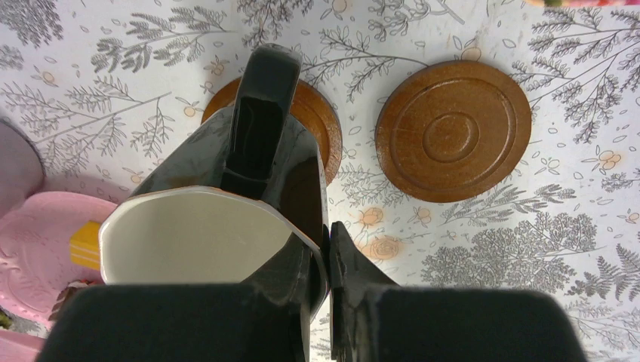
- Which would take less wrapping paper to cover completely, the brown saucer at (454, 128) or the handle?
= the handle
- If a list named the brown saucer at (454, 128) as the bulky one and the handle as the compact one, would the list contain an error?
= no
